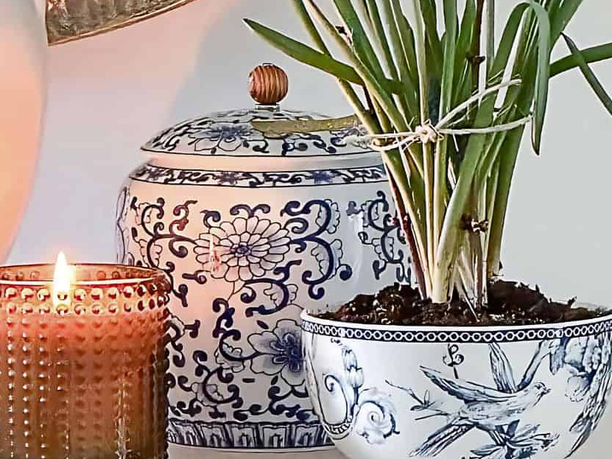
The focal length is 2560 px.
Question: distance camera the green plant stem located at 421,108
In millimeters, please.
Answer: Roughly 1186 mm

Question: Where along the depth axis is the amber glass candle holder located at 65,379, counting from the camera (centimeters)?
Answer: Roughly 118.1 cm

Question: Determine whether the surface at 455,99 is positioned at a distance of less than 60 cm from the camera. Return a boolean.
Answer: False

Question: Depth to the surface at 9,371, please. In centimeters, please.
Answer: Roughly 118.6 cm

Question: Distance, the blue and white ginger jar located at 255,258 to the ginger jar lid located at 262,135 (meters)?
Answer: Roughly 0.066 m

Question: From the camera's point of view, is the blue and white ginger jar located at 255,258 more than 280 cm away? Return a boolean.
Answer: False

